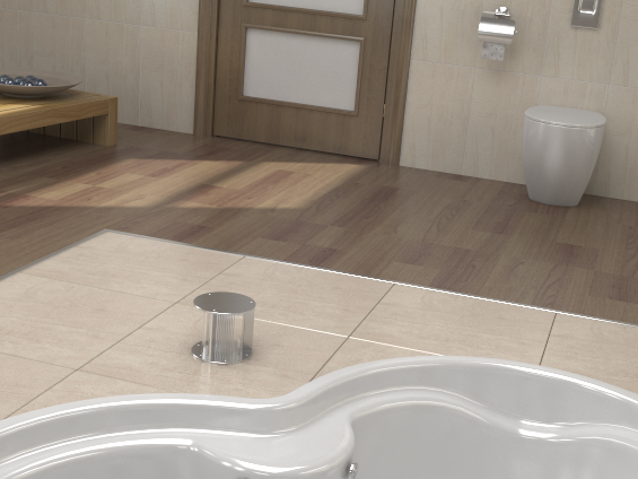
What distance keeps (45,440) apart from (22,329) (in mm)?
530

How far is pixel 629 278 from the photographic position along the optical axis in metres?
3.33

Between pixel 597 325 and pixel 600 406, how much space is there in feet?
1.65

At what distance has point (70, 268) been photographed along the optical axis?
2991mm

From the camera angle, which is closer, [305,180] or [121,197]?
[121,197]

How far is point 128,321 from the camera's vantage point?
263cm

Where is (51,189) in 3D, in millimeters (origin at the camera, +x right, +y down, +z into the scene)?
(-1005, -189, 3835)

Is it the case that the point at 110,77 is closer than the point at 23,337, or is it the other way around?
the point at 23,337

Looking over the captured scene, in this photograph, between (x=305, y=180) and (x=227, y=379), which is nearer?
(x=227, y=379)

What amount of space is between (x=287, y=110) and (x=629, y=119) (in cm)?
162

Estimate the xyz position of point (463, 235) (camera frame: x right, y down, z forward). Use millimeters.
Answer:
(535, -15, 3680)

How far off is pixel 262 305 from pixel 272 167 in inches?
69.3

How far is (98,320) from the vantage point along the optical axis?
2620mm

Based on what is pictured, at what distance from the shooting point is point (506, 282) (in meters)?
3.18

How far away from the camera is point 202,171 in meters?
4.32

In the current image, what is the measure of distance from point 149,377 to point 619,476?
1.12m

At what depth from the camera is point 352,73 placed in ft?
15.6

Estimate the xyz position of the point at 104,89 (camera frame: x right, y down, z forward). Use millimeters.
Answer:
(-1088, -760, 5172)

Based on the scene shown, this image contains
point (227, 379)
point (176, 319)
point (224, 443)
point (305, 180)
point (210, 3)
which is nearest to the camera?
point (224, 443)

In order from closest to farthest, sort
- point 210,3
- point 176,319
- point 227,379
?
point 227,379
point 176,319
point 210,3

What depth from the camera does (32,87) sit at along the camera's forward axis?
4267mm

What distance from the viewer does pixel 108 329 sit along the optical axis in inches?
101

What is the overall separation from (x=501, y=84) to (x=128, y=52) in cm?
188
